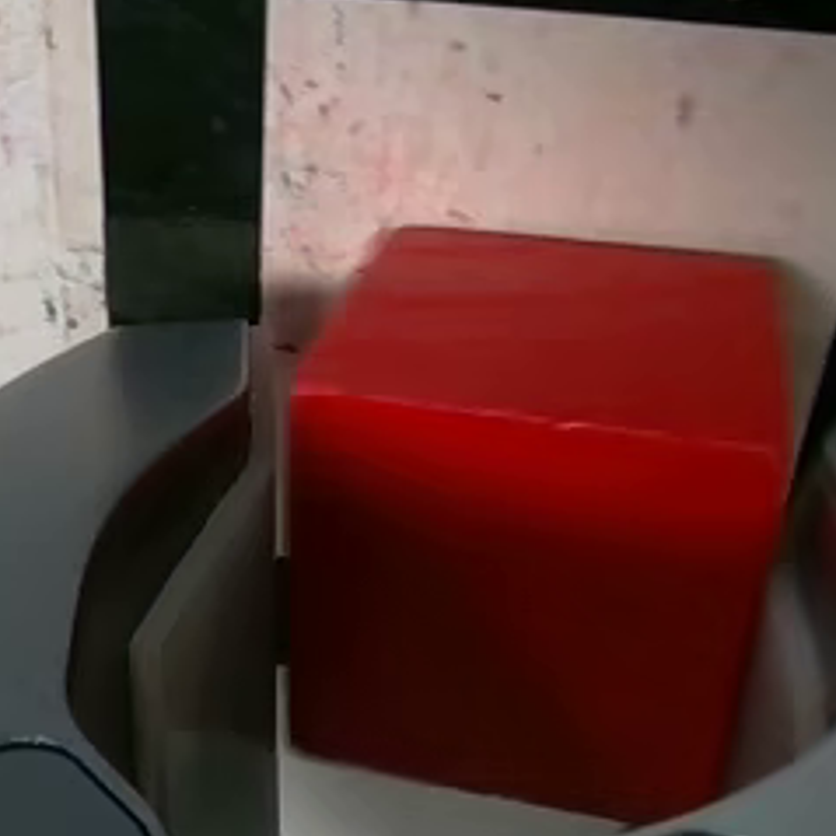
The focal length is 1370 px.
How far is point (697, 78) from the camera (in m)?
0.130
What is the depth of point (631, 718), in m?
0.113
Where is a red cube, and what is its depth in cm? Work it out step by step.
Location: (540, 456)
Edges: (288, 501), (773, 547)
Apparent span = √((773 - 288)² + (547 - 501)²) = 487 px
True span ≈ 3.8 cm
Distance = focal length · true span / apparent span = 1370 · 3.8 / 487 = 10.7 cm
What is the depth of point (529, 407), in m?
0.107
